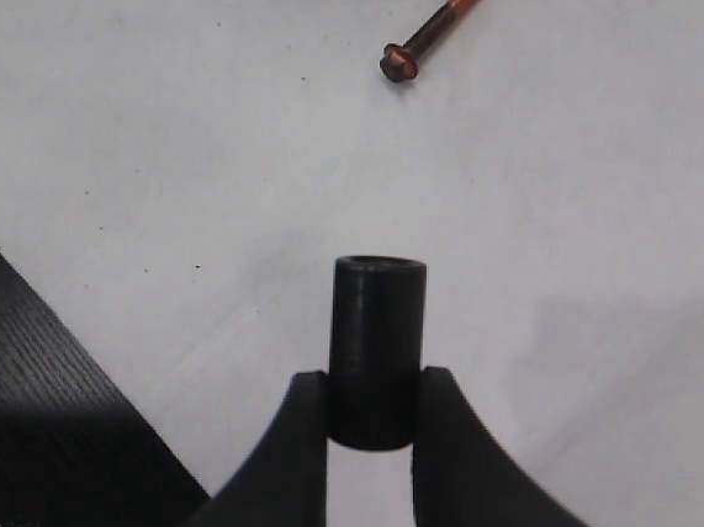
Checking the bolt at (433, 30) against the black sleeve at (379, 334), the one with less depth is the black sleeve.
The point at (646, 393) has a depth from the camera of 28 cm.
As the crow flies, the bolt at (433, 30) to the black sleeve at (379, 334) is 23 cm.
Of the pair the point at (329, 389) and the point at (578, 131), the one farther out is the point at (578, 131).
The segment joining the point at (63, 372) and the point at (183, 85) has a length of 15 cm.
Relative to the camera, the point at (183, 85) sits at a depth of 30 cm.
